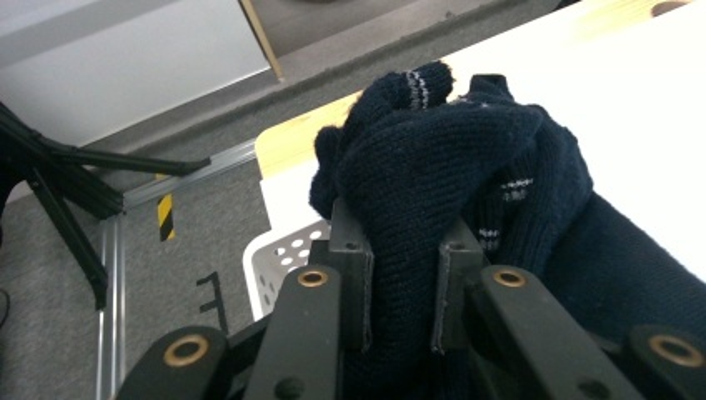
<question>hey which is further back, the knit at pixel (x=417, y=207) or the yellow-and-black marker at pixel (x=167, y=217)
Reply in plain English.</question>
<answer>Of the knit at pixel (x=417, y=207) and the yellow-and-black marker at pixel (x=167, y=217), the more distant from the viewpoint is the yellow-and-black marker.</answer>
<question>Along the viewing direction, how far away is point (x=402, y=279)? Reply in plain English.</question>
<answer>From the look of it, point (x=402, y=279) is 8 centimeters from the camera.</answer>
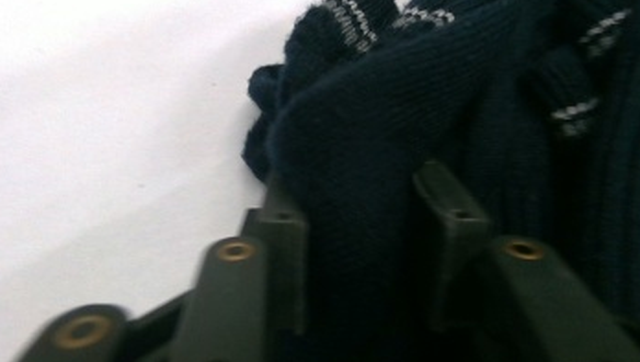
<question>Along the viewing direction, how far away is the striped cuffs at pixel (x=342, y=8)? Reply in plain English.</question>
<answer>From the look of it, the striped cuffs at pixel (x=342, y=8) are 9 centimeters from the camera.</answer>
